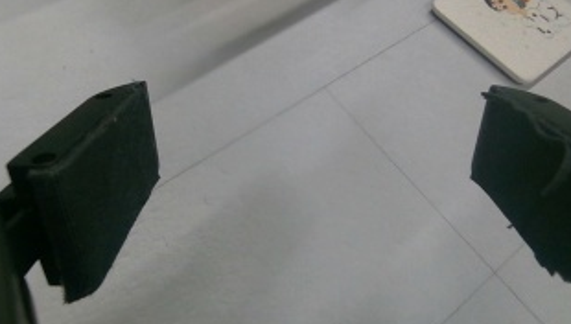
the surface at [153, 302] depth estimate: 12.7 cm
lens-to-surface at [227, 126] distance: 15.5 cm
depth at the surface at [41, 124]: 15.1 cm
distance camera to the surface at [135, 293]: 12.8 cm
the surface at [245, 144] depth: 15.2 cm
